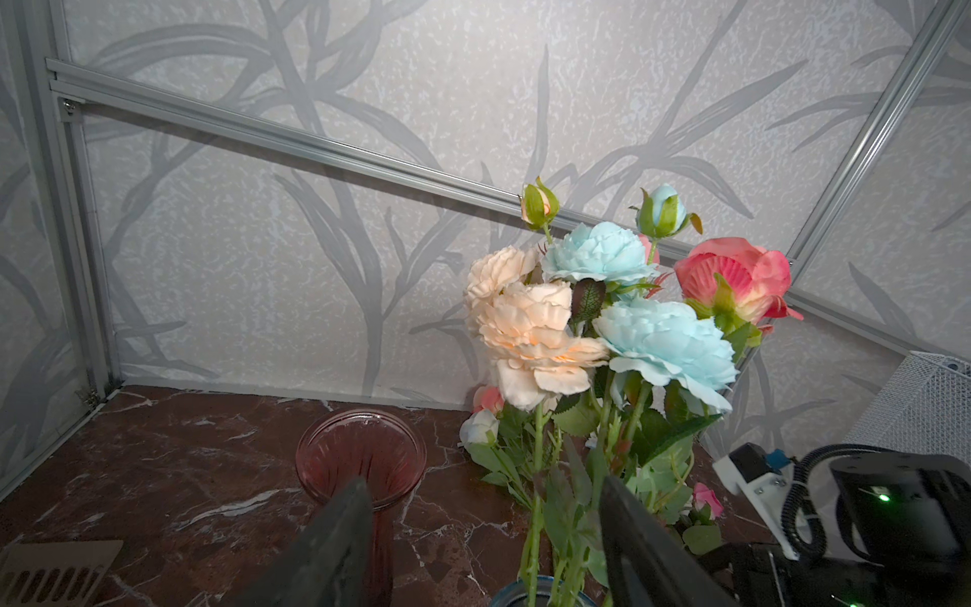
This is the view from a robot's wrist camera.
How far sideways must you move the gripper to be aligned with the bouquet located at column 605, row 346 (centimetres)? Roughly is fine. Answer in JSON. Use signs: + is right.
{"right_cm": 7}
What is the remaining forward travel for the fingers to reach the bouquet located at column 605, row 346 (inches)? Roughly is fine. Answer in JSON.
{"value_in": 4}
